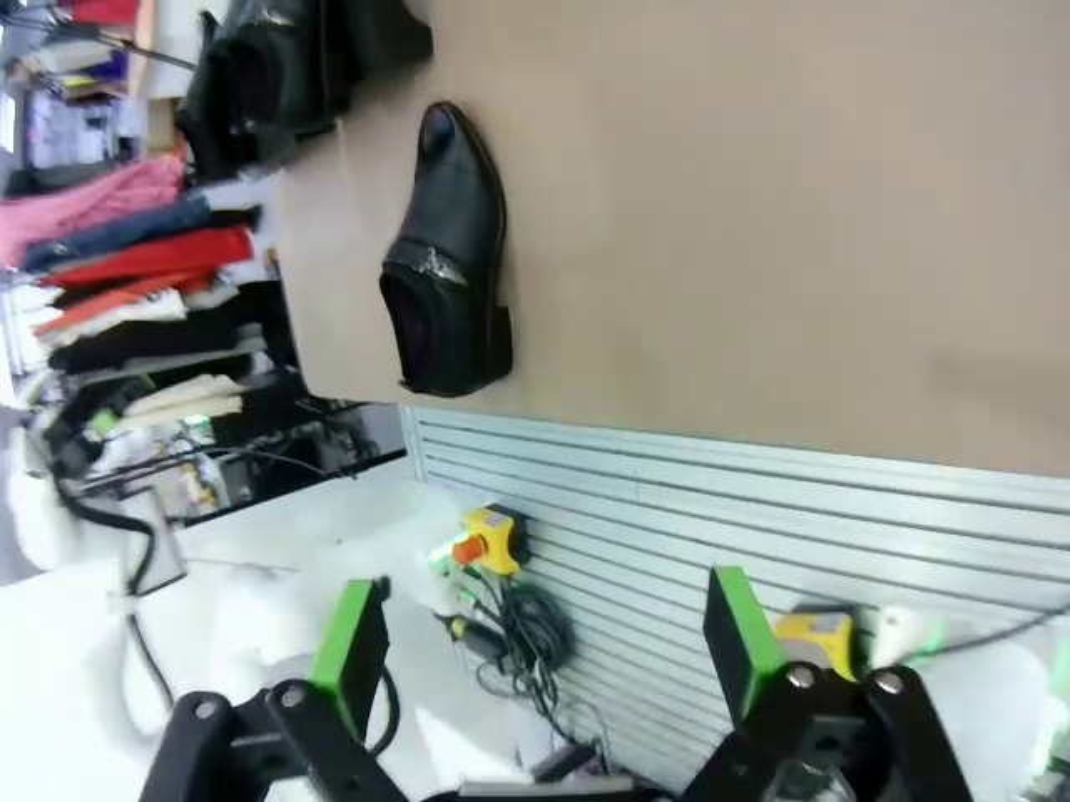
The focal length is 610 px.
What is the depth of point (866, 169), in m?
0.287
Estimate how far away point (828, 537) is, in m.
0.508
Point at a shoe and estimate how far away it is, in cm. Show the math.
Pixel: (443, 258)
Edge pixels: (388, 252), (502, 247)
Apparent size = √((502 - 388)² + (252 - 247)²) = 114 px
Physical size ≈ 10.0 cm
Depth = focal length · physical size / apparent size = 610 · 10.0 / 114 = 53.5 cm
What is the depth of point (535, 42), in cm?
43.2
